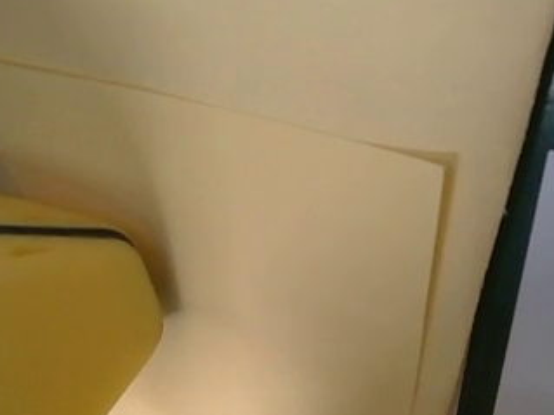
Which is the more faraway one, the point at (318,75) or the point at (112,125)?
Between the point at (318,75) and the point at (112,125), the one lying at greater depth is the point at (112,125).

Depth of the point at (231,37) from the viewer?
The range from the camera to the point at (231,37) is 8.2 centimetres.

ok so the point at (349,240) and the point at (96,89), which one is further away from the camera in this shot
Out of the point at (349,240) and the point at (96,89), the one further from the camera is the point at (96,89).

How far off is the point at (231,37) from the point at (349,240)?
The segment joining the point at (349,240) and the point at (231,37) has a length of 2.7 centimetres.

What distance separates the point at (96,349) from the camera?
In this image, the depth of the point at (96,349) is roughly 8.4 centimetres.

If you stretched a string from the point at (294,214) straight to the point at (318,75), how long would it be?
The direct distance between the point at (294,214) and the point at (318,75) works out to 1.6 centimetres.

